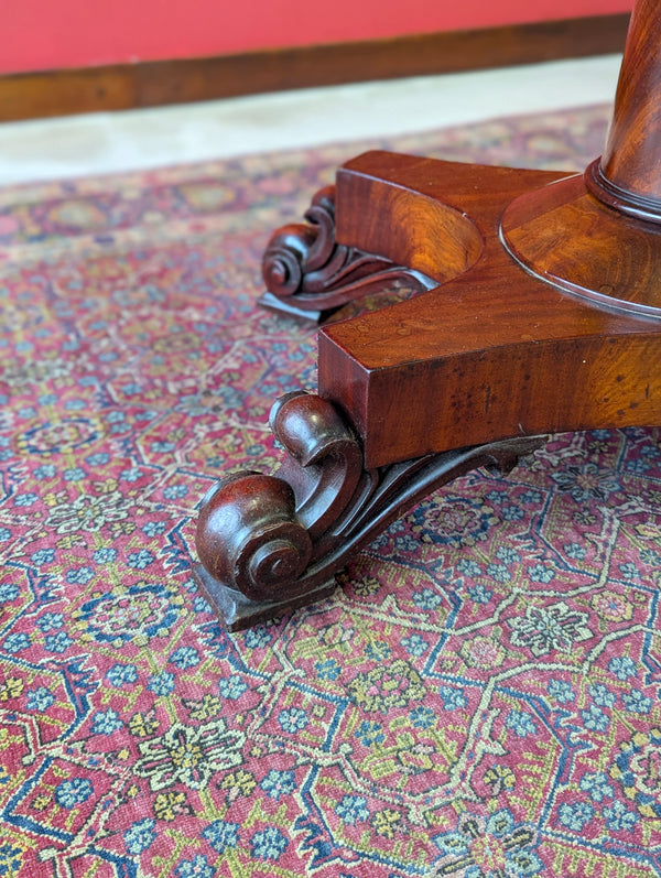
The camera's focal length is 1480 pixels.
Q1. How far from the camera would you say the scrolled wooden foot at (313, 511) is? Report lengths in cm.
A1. 88.9 cm

